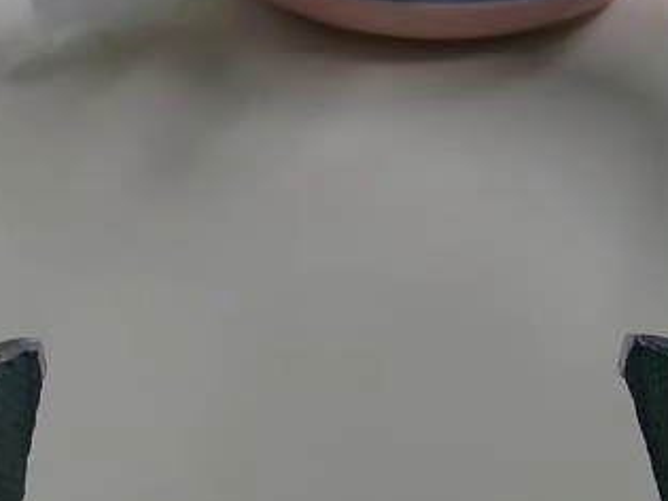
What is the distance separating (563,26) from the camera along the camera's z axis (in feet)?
1.017

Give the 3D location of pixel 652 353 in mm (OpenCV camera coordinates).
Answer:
(36, 12, 97)

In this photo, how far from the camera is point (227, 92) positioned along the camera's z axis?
0.279 meters

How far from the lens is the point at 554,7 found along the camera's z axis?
0.293 m

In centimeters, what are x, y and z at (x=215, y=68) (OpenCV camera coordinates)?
(-4.1, -6.2, 28.8)

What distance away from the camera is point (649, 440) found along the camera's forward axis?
0.099m

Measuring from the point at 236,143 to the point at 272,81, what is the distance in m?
0.034

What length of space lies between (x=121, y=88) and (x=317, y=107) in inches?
2.62

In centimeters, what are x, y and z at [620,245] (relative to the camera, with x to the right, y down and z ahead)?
(7.6, -0.1, 23.2)

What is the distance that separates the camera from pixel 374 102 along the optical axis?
0.277m

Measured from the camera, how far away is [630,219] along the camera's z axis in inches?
9.44

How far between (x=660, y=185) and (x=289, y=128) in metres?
0.111

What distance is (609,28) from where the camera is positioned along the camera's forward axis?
12.13 inches

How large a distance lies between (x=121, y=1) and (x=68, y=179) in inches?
3.15

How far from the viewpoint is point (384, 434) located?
0.620 ft

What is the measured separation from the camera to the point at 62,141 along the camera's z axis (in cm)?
26.1

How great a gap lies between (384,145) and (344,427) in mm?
103

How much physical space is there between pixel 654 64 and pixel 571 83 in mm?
31
